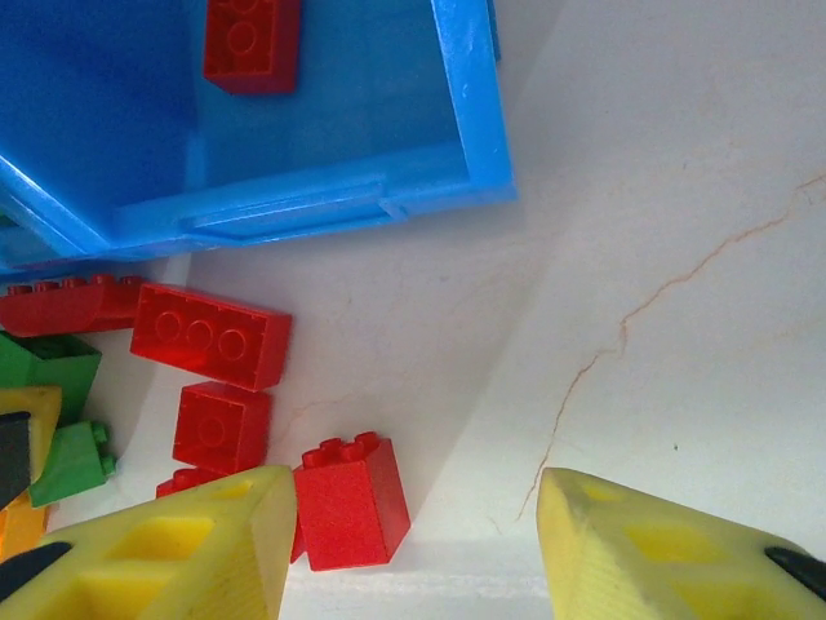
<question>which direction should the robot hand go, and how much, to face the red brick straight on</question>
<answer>2 centimetres to the left / 7 centimetres down</answer>
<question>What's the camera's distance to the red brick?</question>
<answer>~18 centimetres</answer>
